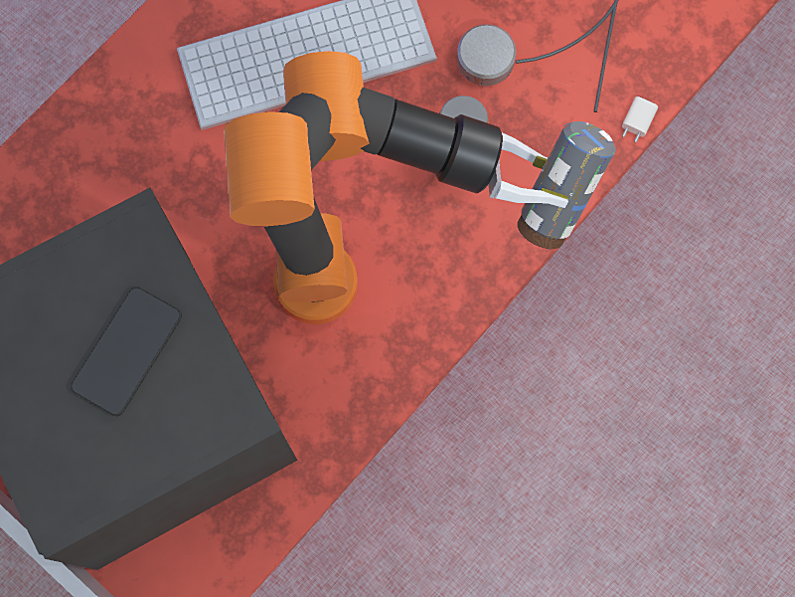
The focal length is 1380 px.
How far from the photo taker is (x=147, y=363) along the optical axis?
5.297ft

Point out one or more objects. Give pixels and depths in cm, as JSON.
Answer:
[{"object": "keyboard", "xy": [263, 50], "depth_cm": 201.1}, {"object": "plug", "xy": [639, 117], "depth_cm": 198.0}]

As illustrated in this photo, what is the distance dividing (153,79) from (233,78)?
119 millimetres

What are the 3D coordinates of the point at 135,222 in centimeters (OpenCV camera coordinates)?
(-31.6, -9.2, 166.4)

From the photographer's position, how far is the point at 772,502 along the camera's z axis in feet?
8.734

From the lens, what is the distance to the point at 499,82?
2.006m

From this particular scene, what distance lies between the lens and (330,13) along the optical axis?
2.022 meters

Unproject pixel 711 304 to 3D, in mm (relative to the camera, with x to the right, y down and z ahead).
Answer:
(627, 13, 2755)

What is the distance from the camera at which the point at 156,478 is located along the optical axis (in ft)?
5.221

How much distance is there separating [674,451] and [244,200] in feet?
4.946

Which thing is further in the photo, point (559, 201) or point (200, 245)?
point (200, 245)

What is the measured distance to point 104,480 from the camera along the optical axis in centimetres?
159.1

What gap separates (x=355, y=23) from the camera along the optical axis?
2018mm

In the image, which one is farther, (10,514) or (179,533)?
(179,533)

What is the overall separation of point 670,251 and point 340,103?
1.422 m

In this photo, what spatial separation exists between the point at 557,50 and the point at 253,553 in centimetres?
84.4

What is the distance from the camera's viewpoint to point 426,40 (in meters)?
2.015
